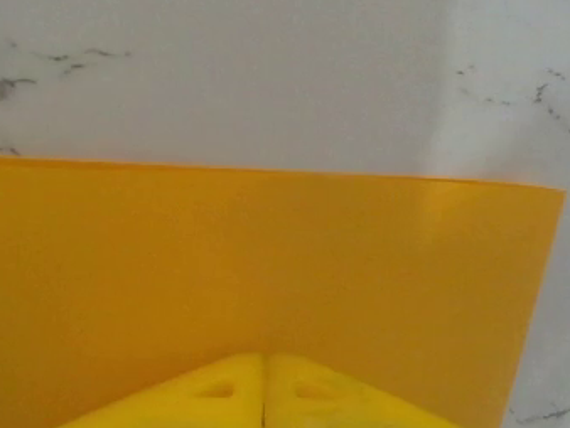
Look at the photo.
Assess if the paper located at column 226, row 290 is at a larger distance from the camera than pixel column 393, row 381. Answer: no
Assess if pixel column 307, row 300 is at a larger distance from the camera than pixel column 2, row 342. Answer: yes
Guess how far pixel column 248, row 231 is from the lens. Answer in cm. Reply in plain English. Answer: I'd estimate 8.6 cm.
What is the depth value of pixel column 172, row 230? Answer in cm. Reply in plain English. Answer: Pixel column 172, row 230 sits about 7.9 cm away.
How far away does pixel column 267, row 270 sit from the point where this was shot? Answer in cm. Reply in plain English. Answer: Its depth is about 8.9 cm.
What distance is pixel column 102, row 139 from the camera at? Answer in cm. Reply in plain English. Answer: I'd say 7.2 cm.
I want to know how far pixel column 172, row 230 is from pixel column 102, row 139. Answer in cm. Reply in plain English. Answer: That's roughly 1.4 cm.
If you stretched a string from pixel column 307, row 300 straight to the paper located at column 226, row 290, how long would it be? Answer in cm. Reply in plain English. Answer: They're about 1.4 cm apart.
